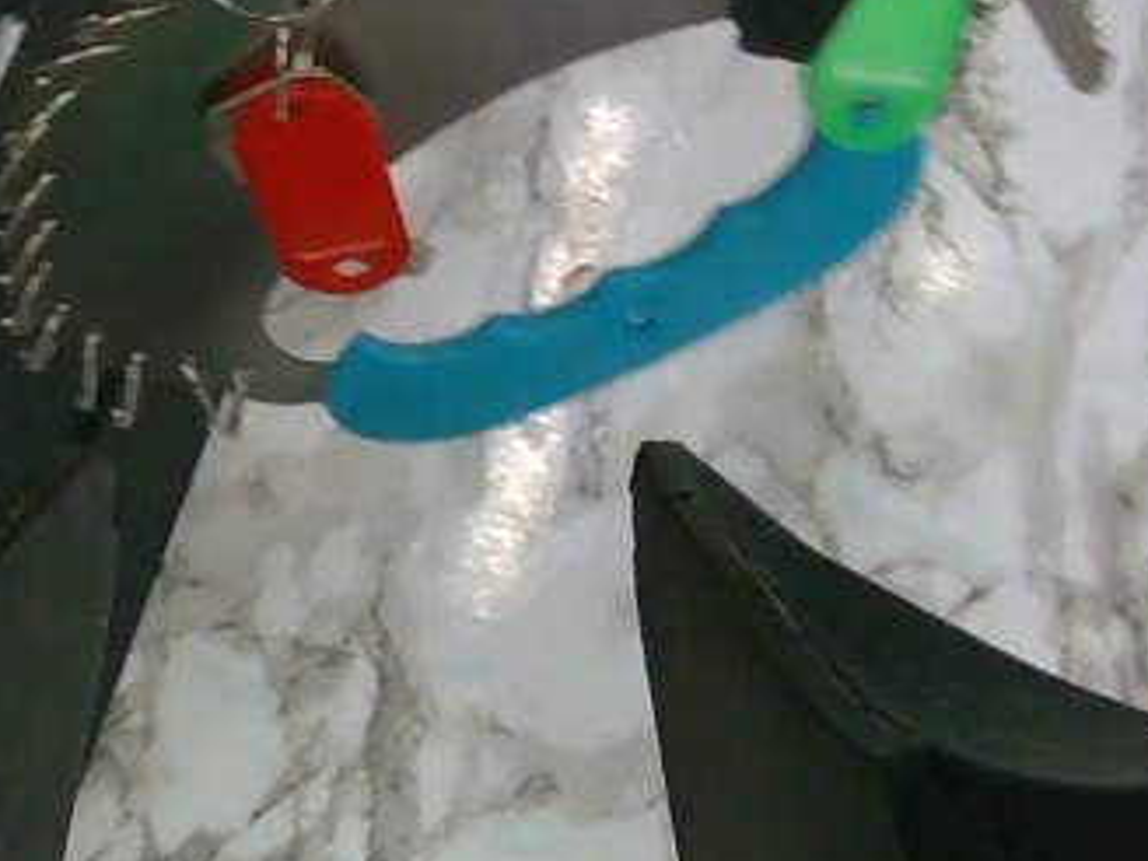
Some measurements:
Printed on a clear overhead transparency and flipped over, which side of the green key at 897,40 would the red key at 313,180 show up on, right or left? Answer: right
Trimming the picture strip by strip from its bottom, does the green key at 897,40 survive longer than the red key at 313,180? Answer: yes
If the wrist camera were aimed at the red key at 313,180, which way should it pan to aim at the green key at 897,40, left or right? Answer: right
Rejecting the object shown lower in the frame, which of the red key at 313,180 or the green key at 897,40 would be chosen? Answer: the green key
